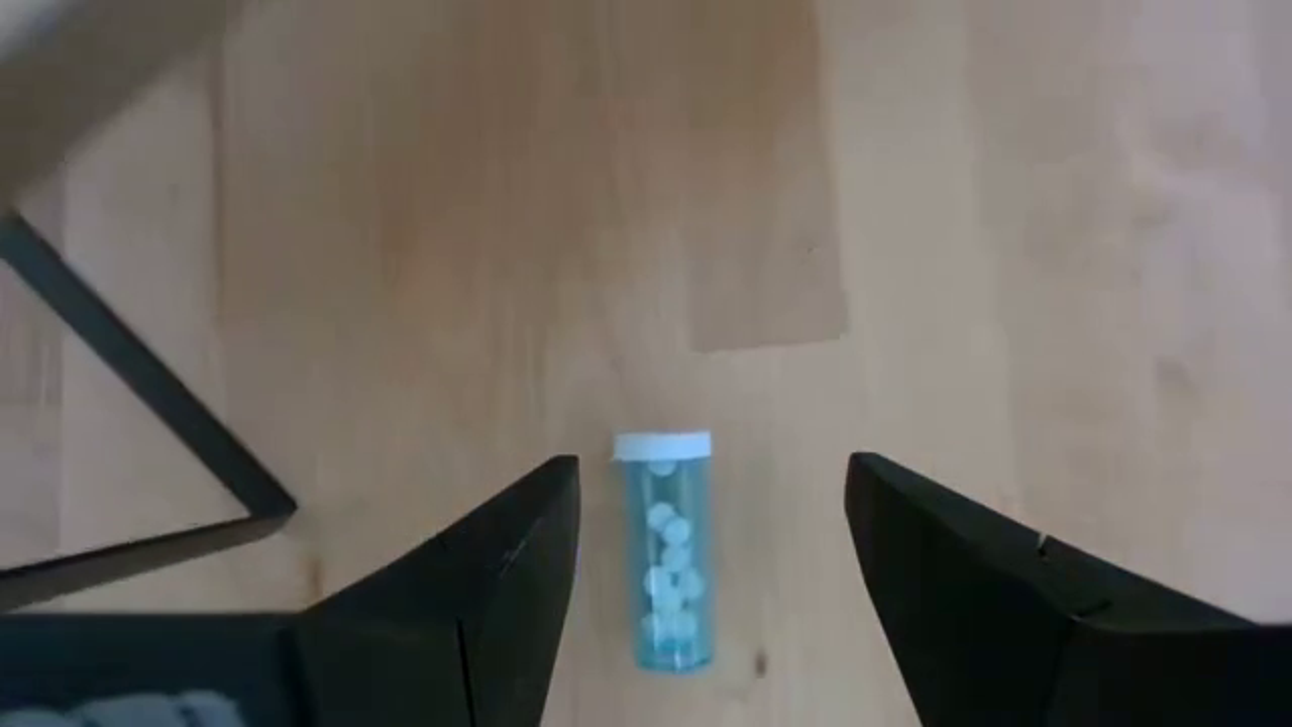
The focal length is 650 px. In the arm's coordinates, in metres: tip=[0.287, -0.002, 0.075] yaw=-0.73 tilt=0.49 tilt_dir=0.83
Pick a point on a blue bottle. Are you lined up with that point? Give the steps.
Blue bottle: at (667, 457)
Where the gripper would land: (686, 469)
Error right in the picture ≈ -0.004 m
Error up in the picture ≈ 0.003 m
Picture right, in the arm's axes = (cos(yaw), sin(yaw)) = (cos(-0.73), sin(-0.73)) = (0.745, -0.667)
Picture up, in the arm's axes = (-sin(yaw), cos(yaw)) = (0.667, 0.745)
Move = error right × picture right + error up × picture up = -0.004 × (0.745, -0.667) + 0.003 × (0.667, 0.745) = (-0.001, 0.005) m
Goal = tip + move = (0.287, -0.002) + (-0.001, 0.005) = (0.286, 0.003) m
Length of the move = √((-0.001)² + 0.005²) = 0.005 m
Lined up (within 0.02 m)? 0.005 < 0.02, so yes
